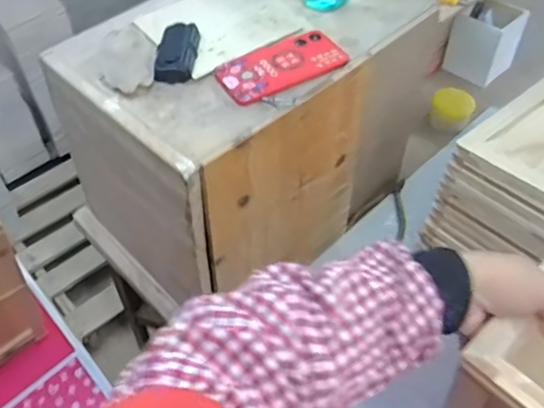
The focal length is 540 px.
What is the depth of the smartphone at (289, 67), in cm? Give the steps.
Edges: (225, 91), (338, 45)
Actual size across the view ≈ 15.6 cm
Size in the image = √((338 - 225)² + (91 - 45)²) = 122 px
Depth = focal length · actual size / size in the image = 540 · 15.6 / 122 = 69.0 cm
